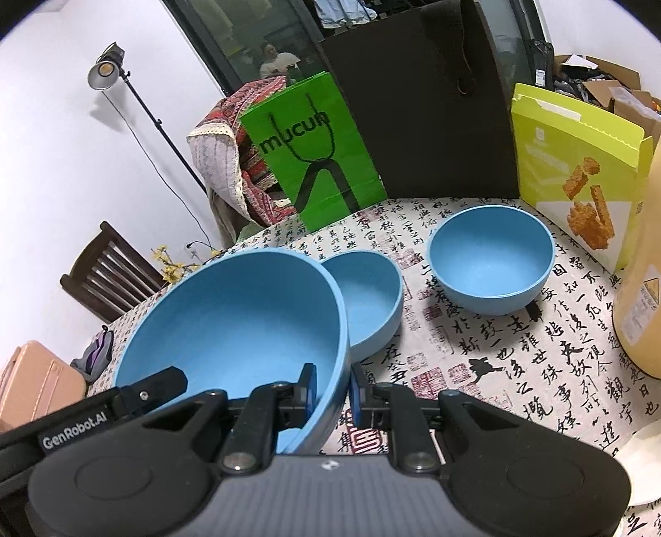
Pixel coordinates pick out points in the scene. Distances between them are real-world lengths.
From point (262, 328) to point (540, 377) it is 27.5 centimetres.
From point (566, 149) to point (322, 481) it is 41.4 centimetres.
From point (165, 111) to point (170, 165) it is 33.9 centimetres.
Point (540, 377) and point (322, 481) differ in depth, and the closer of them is point (322, 481).
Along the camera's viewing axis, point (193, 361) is 18.6 centimetres out.
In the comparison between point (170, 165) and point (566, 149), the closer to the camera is point (566, 149).
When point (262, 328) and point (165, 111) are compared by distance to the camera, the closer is point (262, 328).
